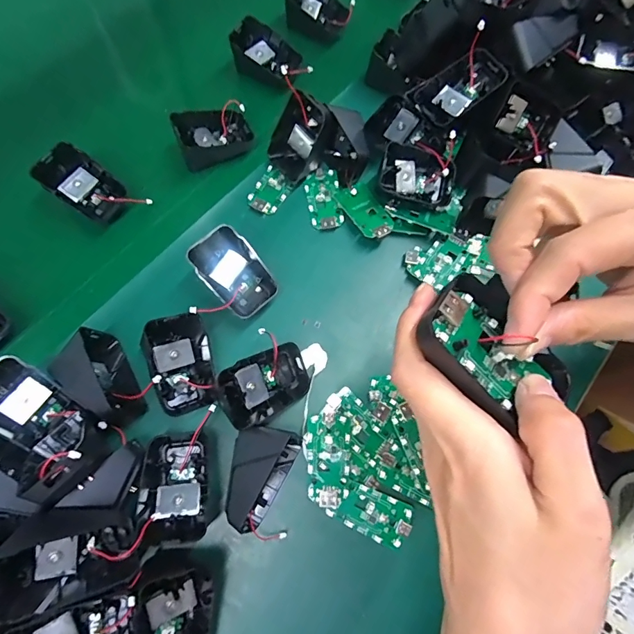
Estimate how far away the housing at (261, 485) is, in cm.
28.2
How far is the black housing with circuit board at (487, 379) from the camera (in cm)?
17.1
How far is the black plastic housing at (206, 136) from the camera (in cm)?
37.7
